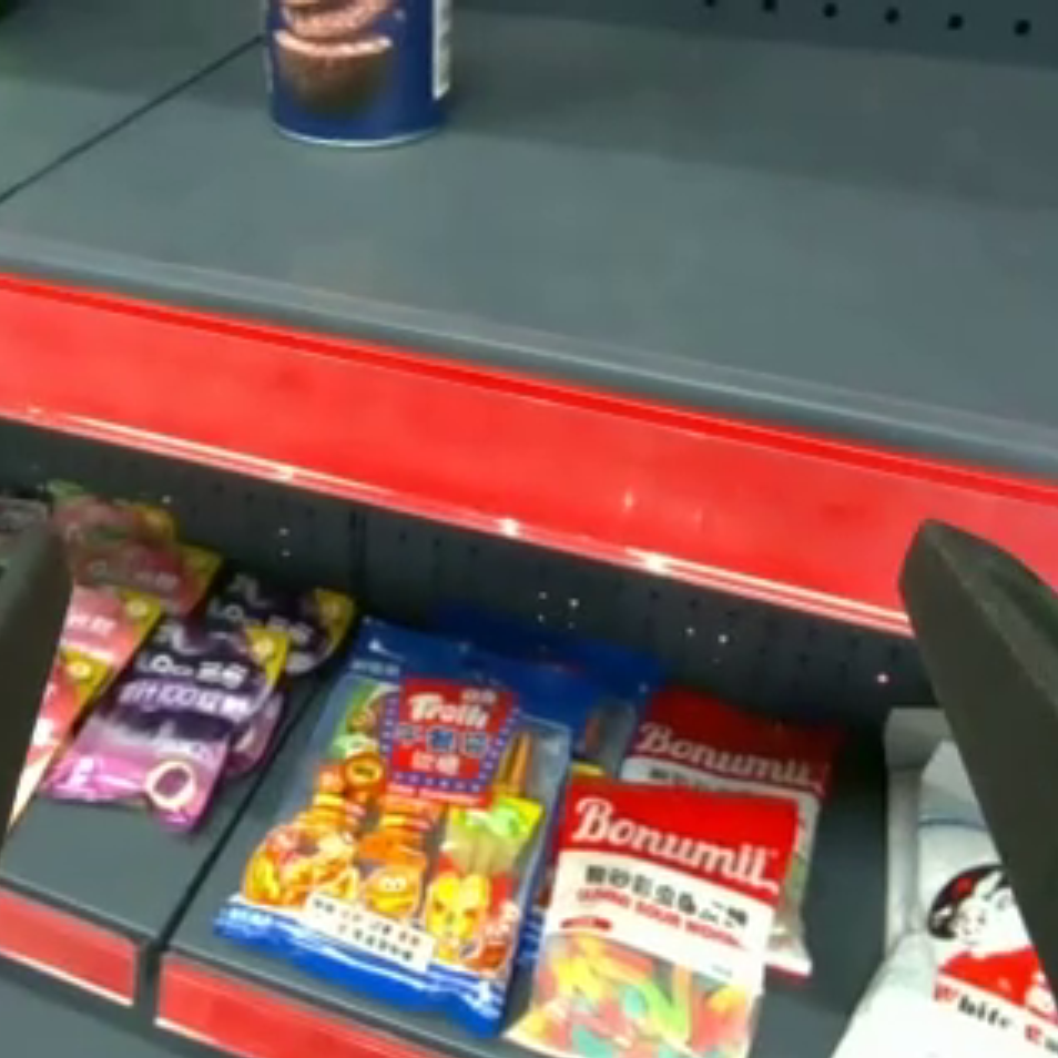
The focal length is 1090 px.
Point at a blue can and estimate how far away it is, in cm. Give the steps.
Pixel: (357, 51)
Edge pixels: (271, 73), (447, 73)
Size in pixels = 447 − 271 = 176 px
True size ≈ 5.9 cm
Distance = focal length × true size / size in pixels = 1090 × 5.9 / 176 = 36.5 cm
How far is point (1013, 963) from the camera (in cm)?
54.1
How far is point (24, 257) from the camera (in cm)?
30.0
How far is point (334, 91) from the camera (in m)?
0.356
